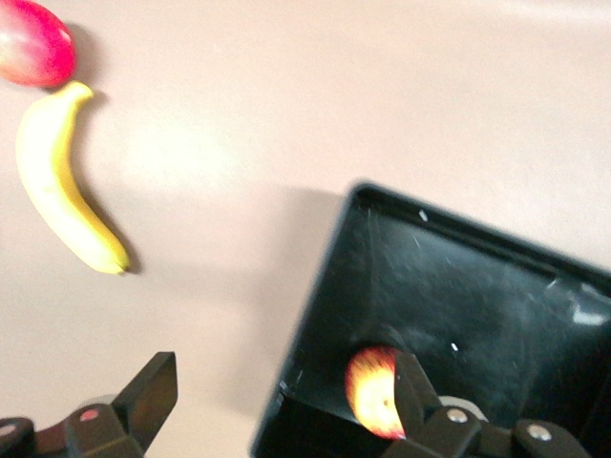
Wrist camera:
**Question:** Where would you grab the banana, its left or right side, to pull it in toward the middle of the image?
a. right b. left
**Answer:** a. right

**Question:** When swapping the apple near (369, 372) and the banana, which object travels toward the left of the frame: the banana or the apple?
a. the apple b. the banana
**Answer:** a. the apple

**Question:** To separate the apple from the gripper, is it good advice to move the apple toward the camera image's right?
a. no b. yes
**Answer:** b. yes

